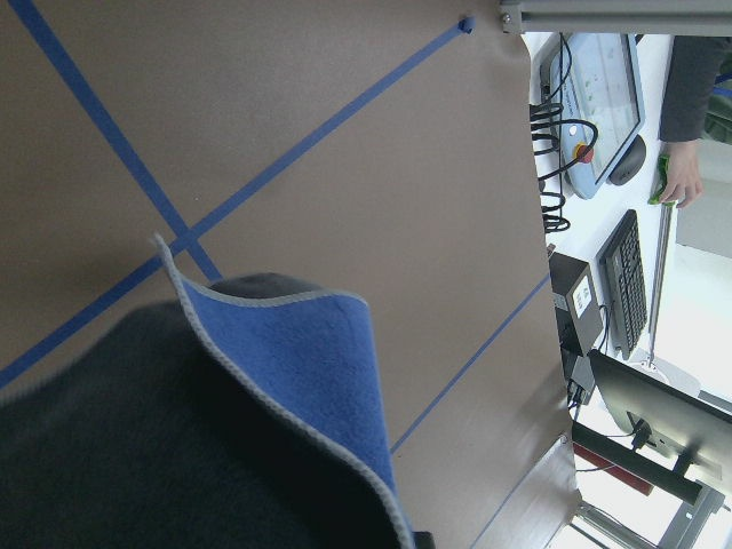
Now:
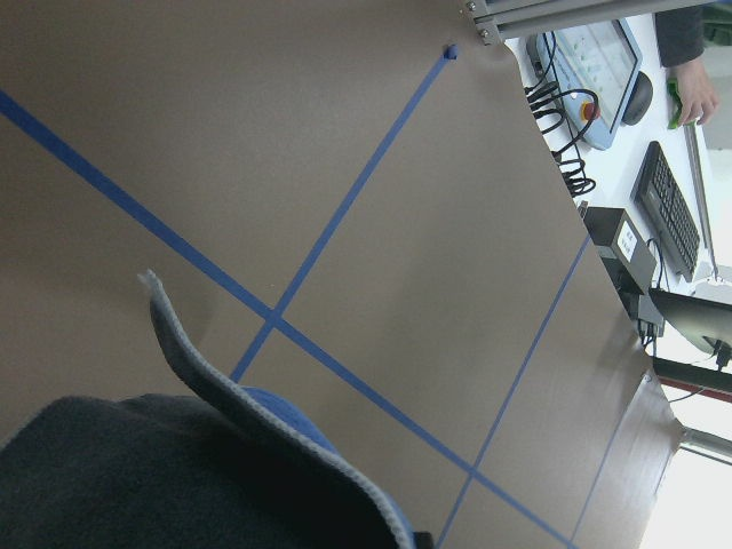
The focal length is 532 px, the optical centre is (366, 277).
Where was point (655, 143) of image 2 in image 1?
[633, 212]
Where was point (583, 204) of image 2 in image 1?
[551, 247]
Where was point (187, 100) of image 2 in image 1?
out of view
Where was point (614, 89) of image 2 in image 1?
[611, 141]
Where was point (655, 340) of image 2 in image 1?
[580, 406]
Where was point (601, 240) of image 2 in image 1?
[557, 288]
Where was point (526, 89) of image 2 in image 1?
[529, 106]
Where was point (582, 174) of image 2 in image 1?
[559, 212]
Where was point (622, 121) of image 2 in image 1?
[609, 178]
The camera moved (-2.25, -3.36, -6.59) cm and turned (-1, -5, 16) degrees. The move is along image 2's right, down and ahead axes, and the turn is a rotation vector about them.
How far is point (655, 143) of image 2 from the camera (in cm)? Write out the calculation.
In image 1: (633, 212)
Lens distortion: small
With the camera's turn undone = (633, 212) rotated by (1, 5, -16) degrees = (663, 118)
Shift in y = 118 - 143 = -25 px
Pixels from centre = 118 - 277 = -159 px
Depth = (focal length * move down - pixels from centre * move ahead) / shift = (532 * (-3.36) - (-159) * (-6.59)) / (-25) = (-1787.52 - 1047.81) / (-25) = -2835.33 / (-25) = 113.4 cm
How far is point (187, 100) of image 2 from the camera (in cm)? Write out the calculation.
In image 1: out of view, so can't triangulate
Estimated depth ~ 37.3 cm
